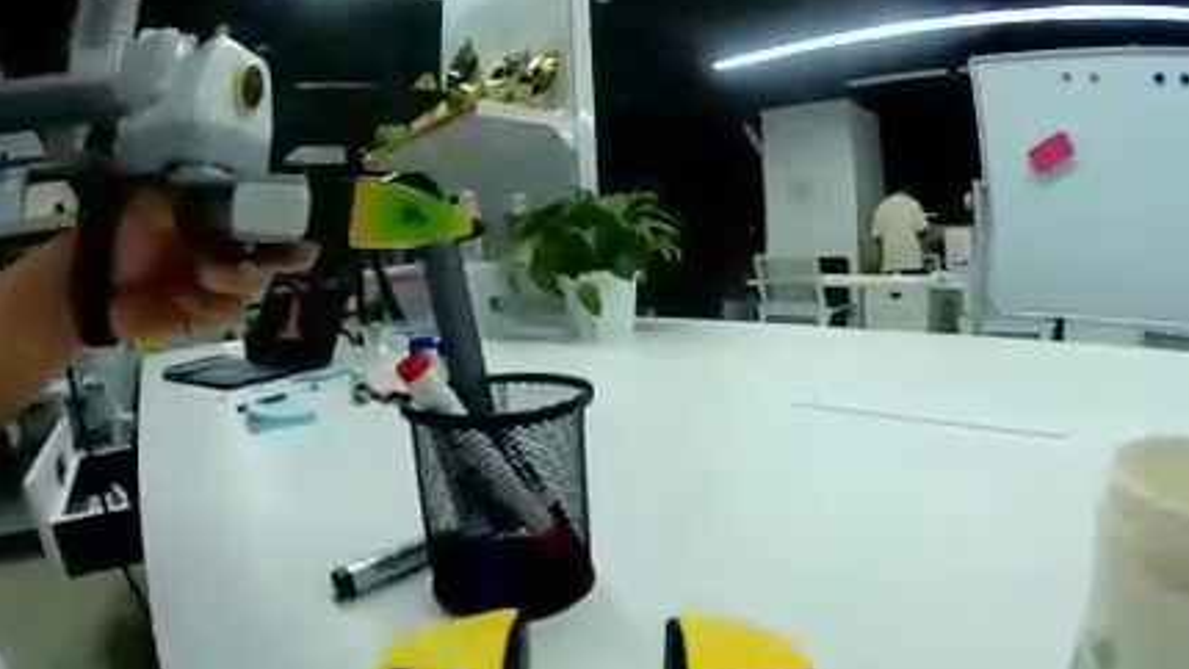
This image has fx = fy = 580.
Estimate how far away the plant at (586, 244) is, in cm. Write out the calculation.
Physical size ≈ 30.0 cm
Edges: (534, 280), (656, 198)
Size in the image = sqrt((656 - 534)^2 + (280 - 198)^2) = 147 px
Distance = focal length * physical size / size in the image = 580 * 30.0 / 147 = 118.4 cm
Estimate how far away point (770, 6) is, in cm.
346.2
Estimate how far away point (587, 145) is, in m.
1.46
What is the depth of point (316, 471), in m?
0.44
